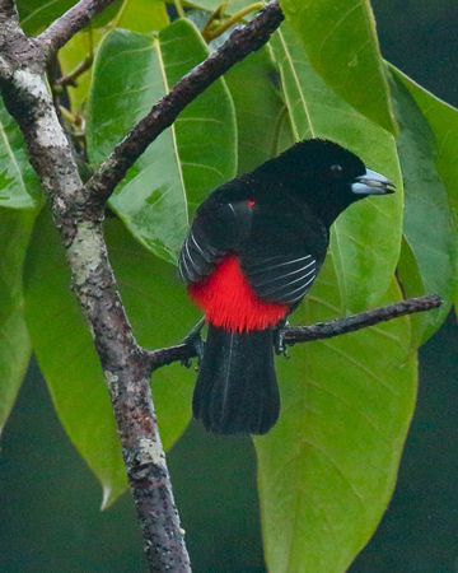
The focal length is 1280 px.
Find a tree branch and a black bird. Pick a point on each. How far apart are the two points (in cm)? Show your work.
Tree branch: at (313, 330), depth ≈ 64.4 cm
Black bird: at (261, 271), depth ≈ 68.0 cm
Offset in the image plane ≈ 3.9 cm
Depth offset = 68.0 - 64.4 = 3.6 cm
Distance = √(offset in the image plane² + depth offset²) = √(3.9² + 3.6²) = 5.3 cm
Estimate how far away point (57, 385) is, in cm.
74.1
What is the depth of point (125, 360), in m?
0.570
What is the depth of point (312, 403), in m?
0.778
